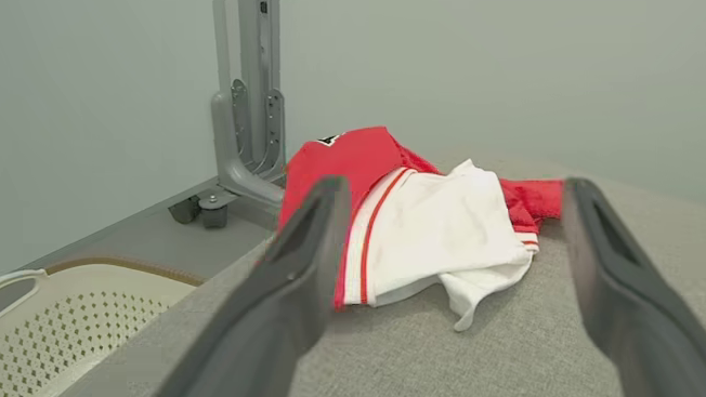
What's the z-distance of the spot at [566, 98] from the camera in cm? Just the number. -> 79
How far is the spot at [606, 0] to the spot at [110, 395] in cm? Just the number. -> 74
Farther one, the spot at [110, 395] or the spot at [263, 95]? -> spot at [263, 95]
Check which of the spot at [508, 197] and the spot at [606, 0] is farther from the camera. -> spot at [606, 0]
